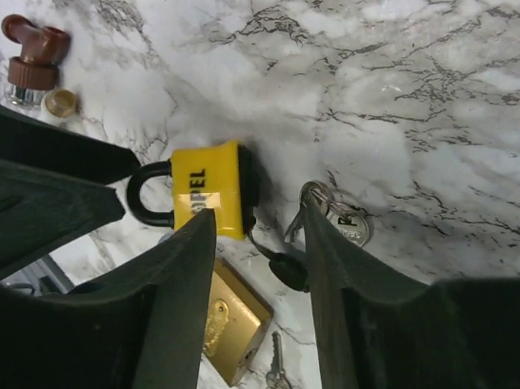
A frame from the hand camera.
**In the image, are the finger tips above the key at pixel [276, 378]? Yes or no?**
Yes.

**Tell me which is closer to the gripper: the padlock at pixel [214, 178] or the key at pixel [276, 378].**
The padlock.

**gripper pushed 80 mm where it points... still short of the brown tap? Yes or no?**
Yes.

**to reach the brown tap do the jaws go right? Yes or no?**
No.

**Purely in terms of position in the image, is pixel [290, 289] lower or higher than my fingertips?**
Lower.

